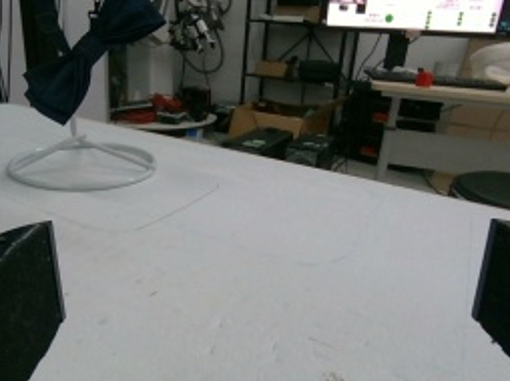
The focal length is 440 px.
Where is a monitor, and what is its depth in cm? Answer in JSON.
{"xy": [378, 5], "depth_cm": 155.2}
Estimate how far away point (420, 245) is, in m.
0.308
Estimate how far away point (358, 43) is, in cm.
292.1
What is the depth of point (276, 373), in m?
0.186
